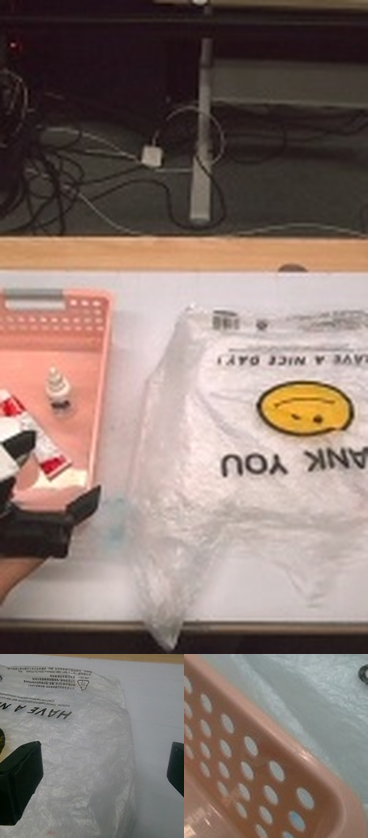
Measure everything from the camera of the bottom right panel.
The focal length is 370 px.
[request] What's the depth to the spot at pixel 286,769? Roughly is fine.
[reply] 13 cm.
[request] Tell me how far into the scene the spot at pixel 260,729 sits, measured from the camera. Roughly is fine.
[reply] 13 cm.
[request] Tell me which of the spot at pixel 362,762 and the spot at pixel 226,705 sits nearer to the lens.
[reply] The spot at pixel 226,705.
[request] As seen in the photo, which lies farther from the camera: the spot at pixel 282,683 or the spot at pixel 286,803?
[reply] The spot at pixel 282,683.
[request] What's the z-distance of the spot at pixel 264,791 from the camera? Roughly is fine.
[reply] 15 cm.
